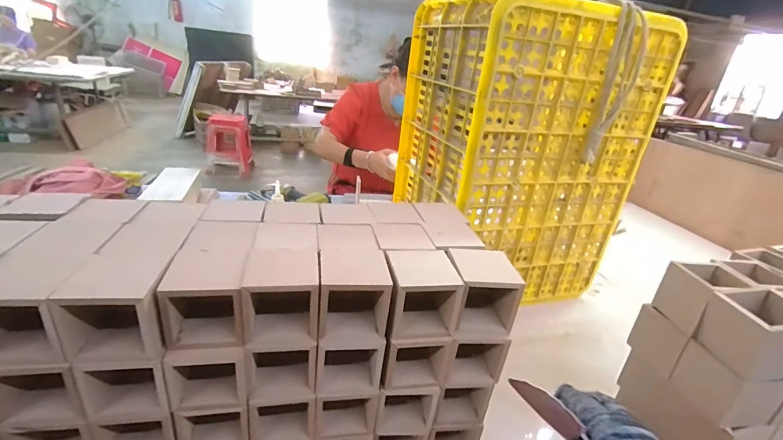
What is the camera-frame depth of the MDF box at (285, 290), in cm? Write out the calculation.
Edges: (282, 223), (282, 340)
Actual size parallel to the image plane ≈ 11.4 cm
Size in pixels = 340 − 223 = 117 px
Focal length ≈ 380 px
Depth = focal length × actual size / size in pixels = 380 × 11.4 / 117 = 37.0 cm
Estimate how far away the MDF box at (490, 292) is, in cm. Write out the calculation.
Edges: (485, 249), (486, 336)
Actual size parallel to the image plane ≈ 8.8 cm
Size in pixels = √((486 − 485)² + (336 − 249)²) = 87 px
Depth = focal length × actual size / size in pixels = 380 × 8.8 / 87 = 38.4 cm
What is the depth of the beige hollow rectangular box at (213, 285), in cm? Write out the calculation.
Edges: (206, 221), (206, 348)
Actual size parallel to the image plane ≈ 12.0 cm
Size in pixels = 348 − 221 = 127 px
Depth = focal length × actual size / size in pixels = 380 × 12.0 / 127 = 35.9 cm
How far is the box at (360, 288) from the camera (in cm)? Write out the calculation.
Edges: (355, 224), (355, 330)
Actual size parallel to the image plane ≈ 10.7 cm
Size in pixels = 330 − 224 = 106 px
Depth = focal length × actual size / size in pixels = 380 × 10.7 / 106 = 38.4 cm
